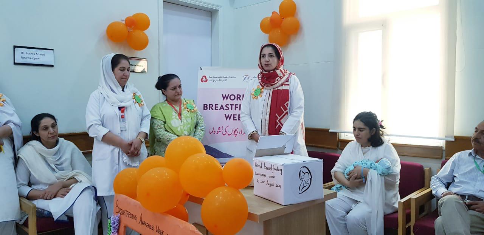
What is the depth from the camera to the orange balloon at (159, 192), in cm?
133.4
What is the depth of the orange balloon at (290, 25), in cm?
382.4
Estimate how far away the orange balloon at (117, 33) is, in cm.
339.6
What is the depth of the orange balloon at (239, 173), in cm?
130.5
